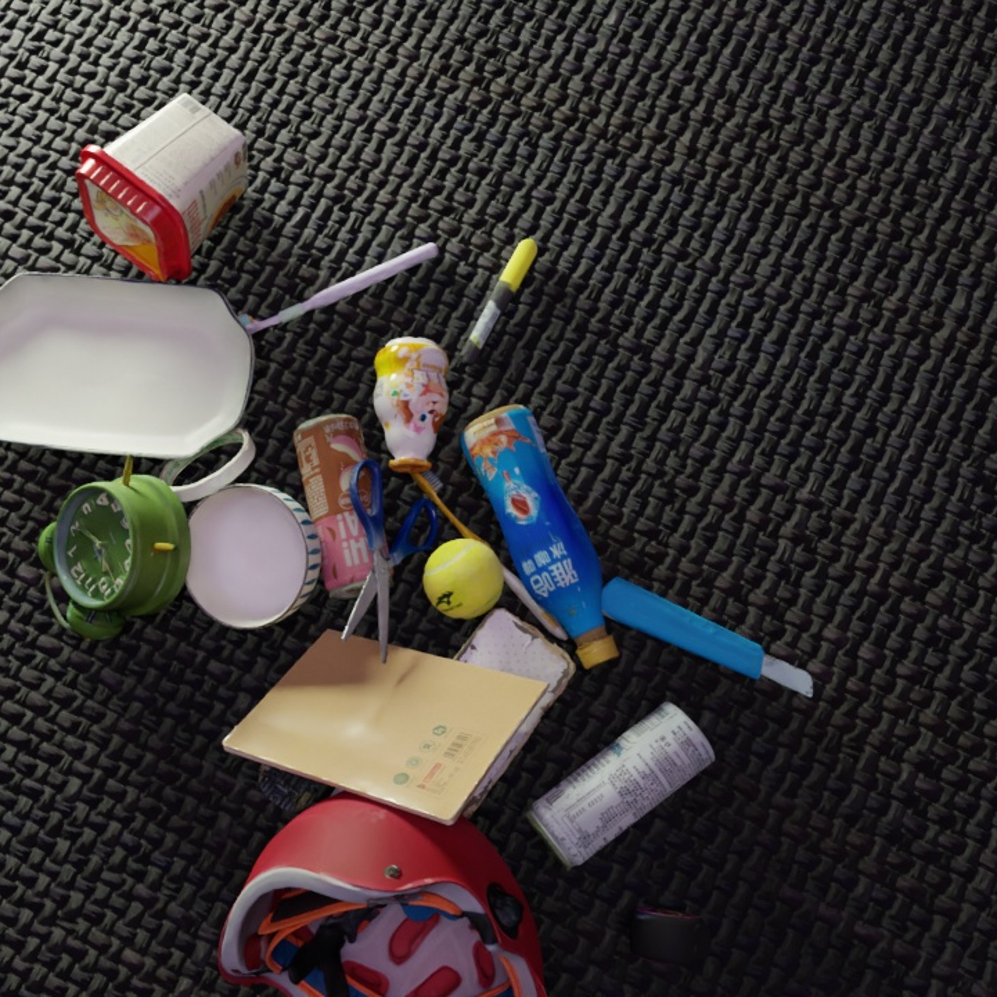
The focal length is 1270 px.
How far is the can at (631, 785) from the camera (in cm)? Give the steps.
Endpoints: (545, 843), (697, 725)
Actual size ≈ 14.9 cm
Size in pixels = √((697 − 545)² + (843 − 725)²) = 192 px
Depth = focal length × actual size / size in pixels = 1270 × 14.9 / 192 = 98.6 cm
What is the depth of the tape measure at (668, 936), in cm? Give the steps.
Endpoints: (628, 936), (708, 936)
Actual size ≈ 6.1 cm
Size in pixels = 708 − 628 = 80 px
Depth = focal length × actual size / size in pixels = 1270 × 6.1 / 80 = 96.8 cm
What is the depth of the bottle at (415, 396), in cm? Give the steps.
Endpoints: (410, 337), (410, 473)
Actual size ≈ 11.4 cm
Size in pixels = 473 − 337 = 136 px
Depth = focal length × actual size / size in pixels = 1270 × 11.4 / 136 = 106.5 cm
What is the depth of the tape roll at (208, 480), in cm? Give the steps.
Endpoints: (162, 480), (252, 437)
Actual size ≈ 8.4 cm
Size in pixels = √((252 − 162)² + (480 − 437)²) = 100 px
Depth = focal length × actual size / size in pixels = 1270 × 8.4 / 100 = 106.7 cm
